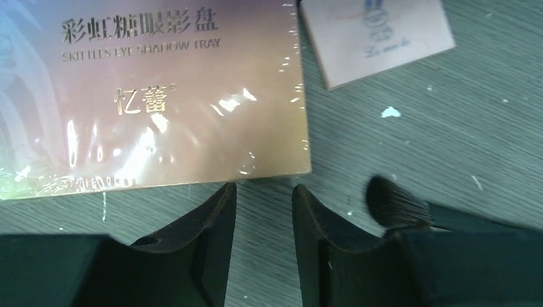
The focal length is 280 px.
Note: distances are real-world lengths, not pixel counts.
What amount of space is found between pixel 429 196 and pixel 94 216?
19.6 centimetres

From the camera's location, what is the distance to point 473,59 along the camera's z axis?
0.165 m

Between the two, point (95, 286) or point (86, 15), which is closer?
point (95, 286)

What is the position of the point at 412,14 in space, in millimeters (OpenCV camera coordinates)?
(80, -79, 159)

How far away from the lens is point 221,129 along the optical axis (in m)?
0.152

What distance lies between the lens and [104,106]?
15.3 cm

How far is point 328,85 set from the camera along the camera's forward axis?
15.8cm

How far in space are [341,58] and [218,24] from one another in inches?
2.77

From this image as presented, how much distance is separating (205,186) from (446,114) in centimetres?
14.7

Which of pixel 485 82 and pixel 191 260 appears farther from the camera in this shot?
pixel 485 82

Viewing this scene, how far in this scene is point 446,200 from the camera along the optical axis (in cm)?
16.3

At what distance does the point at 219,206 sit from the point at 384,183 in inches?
4.04

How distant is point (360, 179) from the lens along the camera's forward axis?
16.3cm

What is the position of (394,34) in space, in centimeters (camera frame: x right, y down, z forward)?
(6.8, -6.6, 15.5)

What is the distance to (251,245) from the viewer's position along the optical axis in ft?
0.529

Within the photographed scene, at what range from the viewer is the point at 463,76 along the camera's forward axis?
0.165m

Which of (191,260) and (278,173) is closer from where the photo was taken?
(191,260)

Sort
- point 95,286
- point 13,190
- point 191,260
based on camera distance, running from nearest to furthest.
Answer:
1. point 95,286
2. point 191,260
3. point 13,190

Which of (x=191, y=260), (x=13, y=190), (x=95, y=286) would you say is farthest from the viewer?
(x=13, y=190)

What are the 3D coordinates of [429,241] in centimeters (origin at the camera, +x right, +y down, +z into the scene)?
(1.9, 1.1, 3.4)

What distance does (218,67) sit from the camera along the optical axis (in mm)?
155

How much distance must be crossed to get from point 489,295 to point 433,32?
16.3 cm

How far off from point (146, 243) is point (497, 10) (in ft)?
0.718
